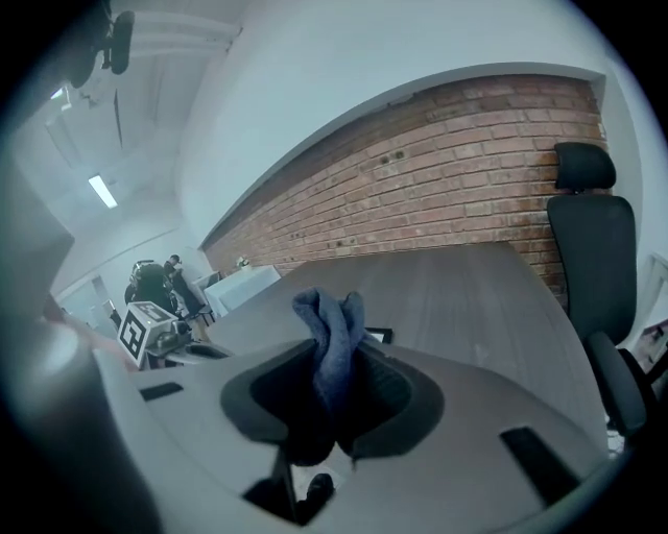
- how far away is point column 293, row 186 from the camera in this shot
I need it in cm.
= 97.8
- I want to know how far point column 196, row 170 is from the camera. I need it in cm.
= 151.7
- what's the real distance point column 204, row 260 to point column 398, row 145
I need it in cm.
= 446.5
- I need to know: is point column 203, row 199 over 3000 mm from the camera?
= Nope
